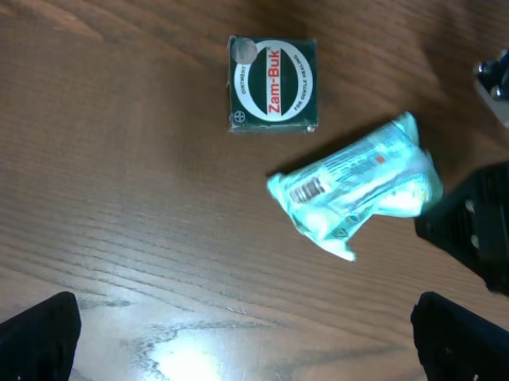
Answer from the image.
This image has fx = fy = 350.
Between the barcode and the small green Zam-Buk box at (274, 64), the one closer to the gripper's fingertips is the barcode.
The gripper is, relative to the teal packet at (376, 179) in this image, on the left.
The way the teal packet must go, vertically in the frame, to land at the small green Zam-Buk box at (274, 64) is up.
